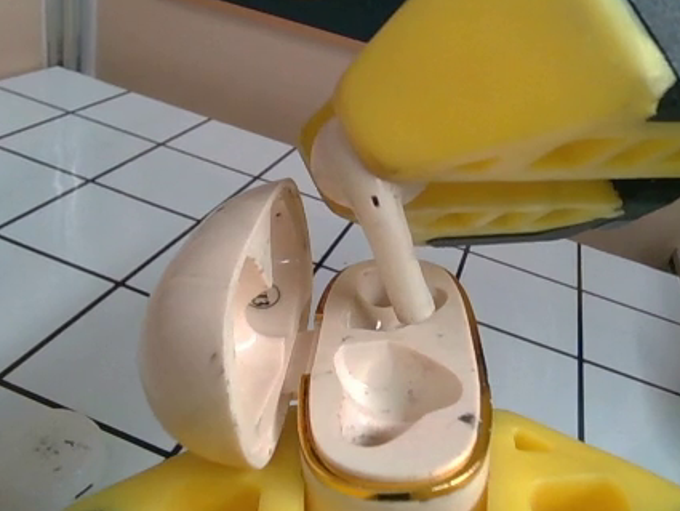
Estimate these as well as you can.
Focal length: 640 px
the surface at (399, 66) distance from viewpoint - 7.9 centimeters
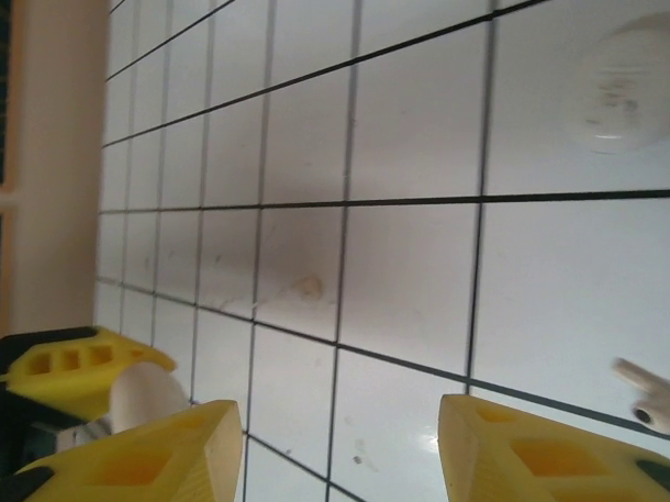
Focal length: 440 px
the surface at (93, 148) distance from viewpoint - 69.3 centimeters
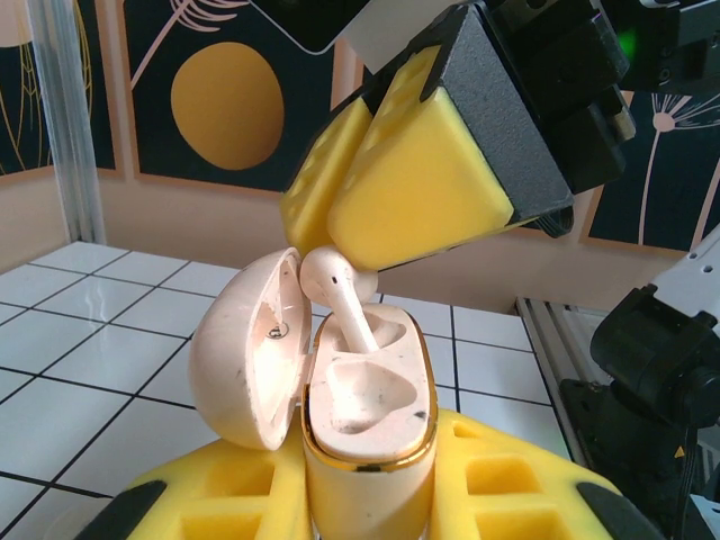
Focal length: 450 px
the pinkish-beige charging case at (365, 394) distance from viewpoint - 7.7 centimeters
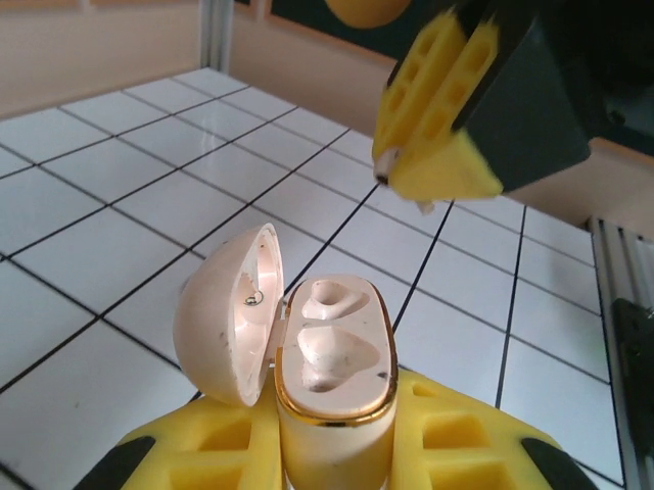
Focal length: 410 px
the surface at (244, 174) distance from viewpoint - 49.6 centimeters
